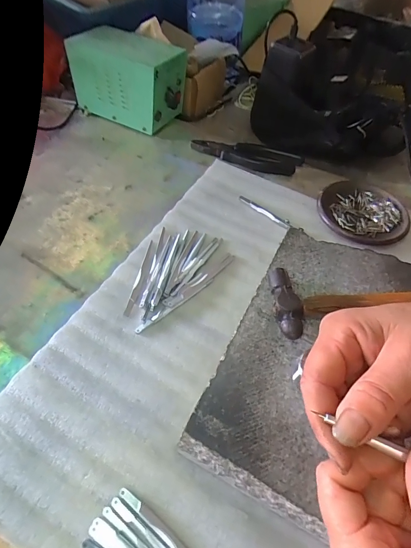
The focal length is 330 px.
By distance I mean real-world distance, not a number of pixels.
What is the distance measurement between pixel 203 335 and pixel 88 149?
363 mm

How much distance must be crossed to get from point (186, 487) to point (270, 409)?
94 mm

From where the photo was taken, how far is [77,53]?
50.4cm

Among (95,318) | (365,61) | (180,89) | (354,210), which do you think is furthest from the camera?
(365,61)

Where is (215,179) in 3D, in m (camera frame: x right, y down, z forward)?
(0.014, -0.135, 0.473)

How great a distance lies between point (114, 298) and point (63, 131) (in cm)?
34.5

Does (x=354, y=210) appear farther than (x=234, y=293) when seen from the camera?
Yes

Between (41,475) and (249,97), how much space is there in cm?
66.5

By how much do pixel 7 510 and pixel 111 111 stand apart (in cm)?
53.5

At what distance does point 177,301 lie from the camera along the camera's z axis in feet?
1.15

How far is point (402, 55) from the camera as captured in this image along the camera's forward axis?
64.1cm

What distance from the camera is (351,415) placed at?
16.4 cm

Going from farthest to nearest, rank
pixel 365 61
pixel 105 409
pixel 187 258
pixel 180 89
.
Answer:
pixel 365 61
pixel 180 89
pixel 187 258
pixel 105 409

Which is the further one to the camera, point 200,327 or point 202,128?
point 202,128

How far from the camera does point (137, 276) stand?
1.225 ft

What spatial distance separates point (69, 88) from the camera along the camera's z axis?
59.8cm

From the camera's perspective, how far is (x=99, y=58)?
1.604 feet

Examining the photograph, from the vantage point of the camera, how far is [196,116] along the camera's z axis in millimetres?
598

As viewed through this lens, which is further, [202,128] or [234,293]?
[202,128]

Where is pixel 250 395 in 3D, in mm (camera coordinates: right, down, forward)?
(34, 92, 251)

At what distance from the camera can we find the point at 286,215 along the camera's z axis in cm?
43.6

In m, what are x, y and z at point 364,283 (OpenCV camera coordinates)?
(0.150, 0.009, 0.315)

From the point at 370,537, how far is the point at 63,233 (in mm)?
397
